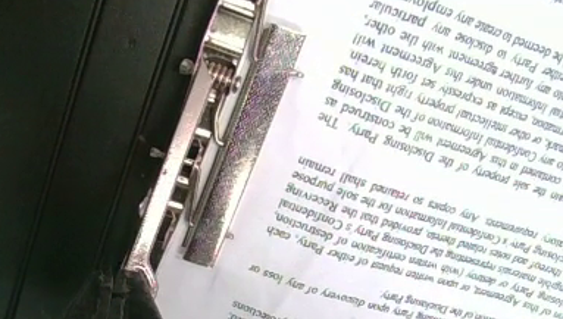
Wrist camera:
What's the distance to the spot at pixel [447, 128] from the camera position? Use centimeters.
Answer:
roughly 18.9 cm
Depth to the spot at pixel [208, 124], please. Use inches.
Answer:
roughly 6.7 in
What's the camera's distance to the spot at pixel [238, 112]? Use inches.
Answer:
roughly 6.8 in
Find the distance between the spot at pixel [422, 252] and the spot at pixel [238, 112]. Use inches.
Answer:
roughly 2.8 in
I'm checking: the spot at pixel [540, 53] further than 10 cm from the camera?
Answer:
yes
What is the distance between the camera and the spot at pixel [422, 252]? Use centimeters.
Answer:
roughly 20.0 cm
